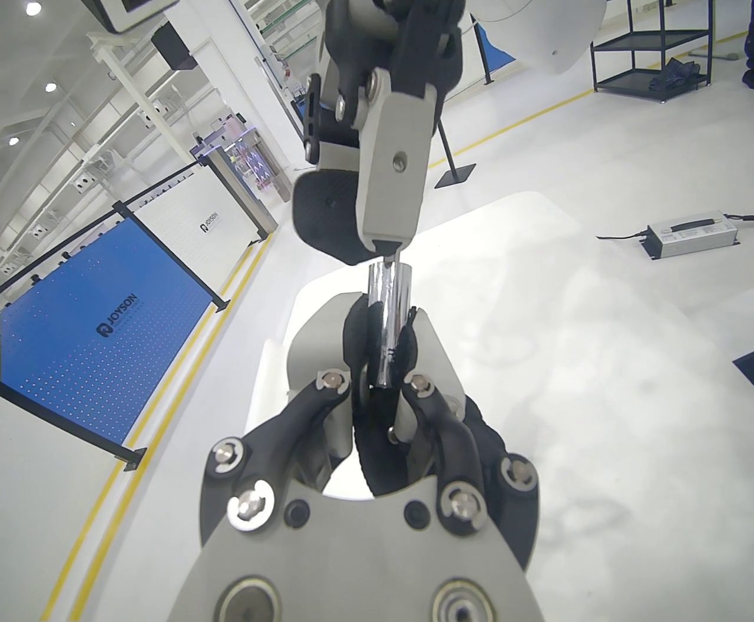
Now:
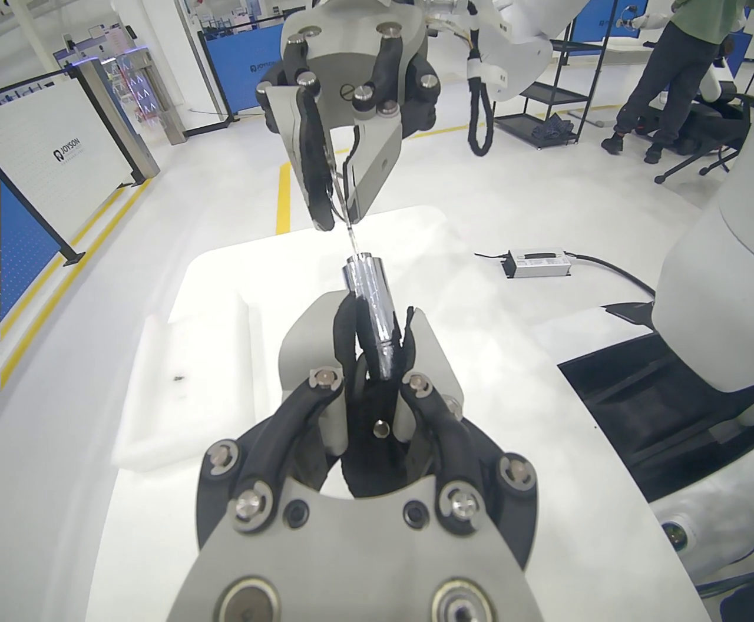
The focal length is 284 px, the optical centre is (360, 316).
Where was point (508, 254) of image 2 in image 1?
[647, 231]
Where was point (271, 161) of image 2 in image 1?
hidden
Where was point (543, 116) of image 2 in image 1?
[658, 66]
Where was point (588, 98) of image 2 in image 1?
[708, 31]
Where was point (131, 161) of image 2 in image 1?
[256, 222]
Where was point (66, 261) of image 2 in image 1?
[217, 309]
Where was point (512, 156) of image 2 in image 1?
[629, 118]
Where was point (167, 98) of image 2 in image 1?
[276, 164]
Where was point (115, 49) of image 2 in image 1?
[232, 135]
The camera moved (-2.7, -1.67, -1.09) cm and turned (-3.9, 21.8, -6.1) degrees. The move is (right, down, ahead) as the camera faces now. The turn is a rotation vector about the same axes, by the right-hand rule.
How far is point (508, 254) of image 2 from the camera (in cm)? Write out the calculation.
In image 1: (647, 231)
Lens distortion: too large to triangulate
Depth by eye ≈ 136.5 cm
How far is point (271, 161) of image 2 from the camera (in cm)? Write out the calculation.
In image 1: hidden, so can't triangulate
Depth by eye ≈ 281.9 cm
